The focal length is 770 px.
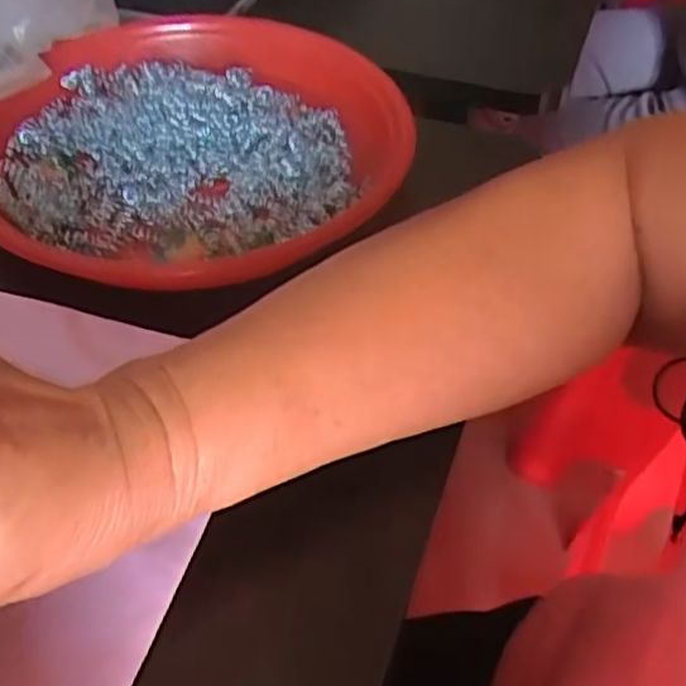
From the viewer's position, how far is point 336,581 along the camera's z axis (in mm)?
288

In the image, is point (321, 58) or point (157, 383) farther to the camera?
point (321, 58)

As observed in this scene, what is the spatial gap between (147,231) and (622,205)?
0.22 metres

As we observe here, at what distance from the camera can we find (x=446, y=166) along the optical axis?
1.626 ft

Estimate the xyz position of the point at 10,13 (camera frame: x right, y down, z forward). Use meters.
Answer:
(-0.167, -0.165, 0.385)

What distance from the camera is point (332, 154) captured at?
0.42m

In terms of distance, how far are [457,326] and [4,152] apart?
0.950 ft

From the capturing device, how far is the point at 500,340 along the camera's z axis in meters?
0.28

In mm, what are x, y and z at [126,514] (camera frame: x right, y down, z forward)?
(-61, 48, 214)

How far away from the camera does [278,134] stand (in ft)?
1.38

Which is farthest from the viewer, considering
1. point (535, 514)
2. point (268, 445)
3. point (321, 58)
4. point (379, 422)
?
point (535, 514)

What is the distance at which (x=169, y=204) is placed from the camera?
39.3 cm

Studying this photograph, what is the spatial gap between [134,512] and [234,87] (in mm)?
298

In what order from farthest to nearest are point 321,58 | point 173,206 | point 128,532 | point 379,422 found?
point 321,58, point 173,206, point 379,422, point 128,532

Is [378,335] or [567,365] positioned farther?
[567,365]

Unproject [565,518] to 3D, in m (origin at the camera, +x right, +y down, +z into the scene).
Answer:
(0.312, 0.248, 1.104)

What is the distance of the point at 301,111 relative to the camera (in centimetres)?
45.3

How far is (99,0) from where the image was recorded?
16.75 inches

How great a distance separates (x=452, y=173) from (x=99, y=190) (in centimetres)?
22.3

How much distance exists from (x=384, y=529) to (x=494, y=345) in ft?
0.26

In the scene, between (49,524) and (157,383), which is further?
(157,383)

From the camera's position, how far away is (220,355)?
0.25 meters

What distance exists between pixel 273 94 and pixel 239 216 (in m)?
0.11
